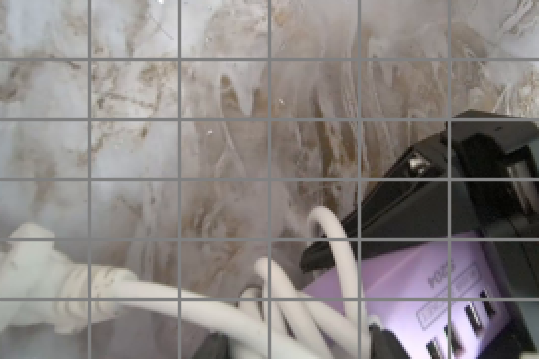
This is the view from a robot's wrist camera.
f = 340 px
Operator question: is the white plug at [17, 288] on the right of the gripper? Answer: no
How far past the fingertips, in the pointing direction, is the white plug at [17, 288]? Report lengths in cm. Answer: 1.2 centimeters
